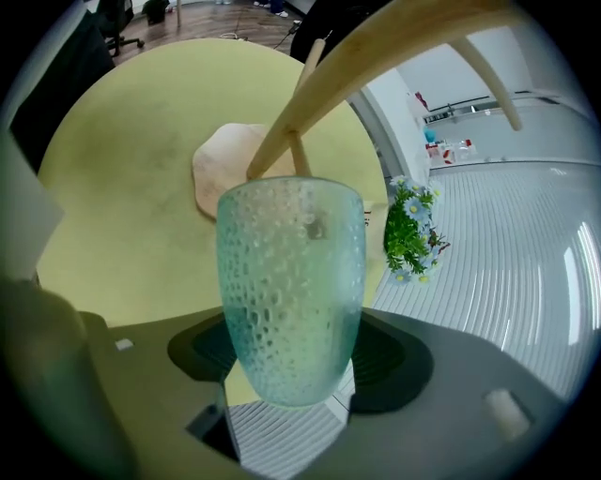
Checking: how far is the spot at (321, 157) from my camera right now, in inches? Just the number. 9.4
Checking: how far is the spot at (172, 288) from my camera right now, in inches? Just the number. 5.5
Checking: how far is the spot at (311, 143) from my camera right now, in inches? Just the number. 8.8
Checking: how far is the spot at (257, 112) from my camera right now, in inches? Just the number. 6.7
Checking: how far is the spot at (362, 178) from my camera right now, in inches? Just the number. 12.2
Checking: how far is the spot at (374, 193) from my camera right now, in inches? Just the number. 13.3
